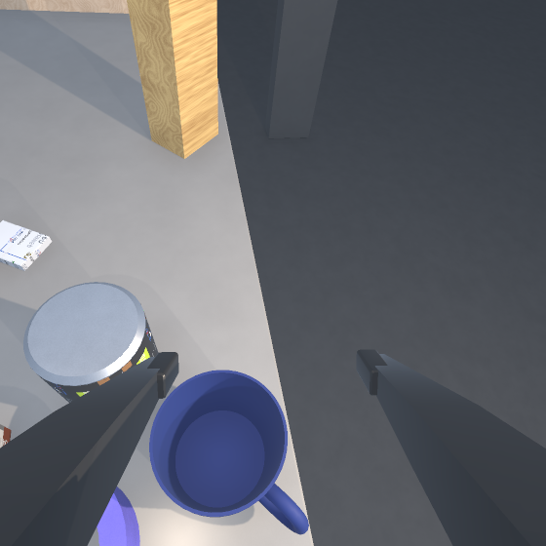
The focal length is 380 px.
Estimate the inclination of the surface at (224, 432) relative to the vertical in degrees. 90
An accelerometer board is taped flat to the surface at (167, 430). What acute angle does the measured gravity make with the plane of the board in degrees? 5
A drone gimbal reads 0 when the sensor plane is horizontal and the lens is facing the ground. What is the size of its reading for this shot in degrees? 35
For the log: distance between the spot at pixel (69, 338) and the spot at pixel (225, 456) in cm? 16
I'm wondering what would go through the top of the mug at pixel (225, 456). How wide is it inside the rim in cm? 8
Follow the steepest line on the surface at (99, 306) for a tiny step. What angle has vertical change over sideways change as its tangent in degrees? 0
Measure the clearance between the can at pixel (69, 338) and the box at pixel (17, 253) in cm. 13
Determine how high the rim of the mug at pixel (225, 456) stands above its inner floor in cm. 7
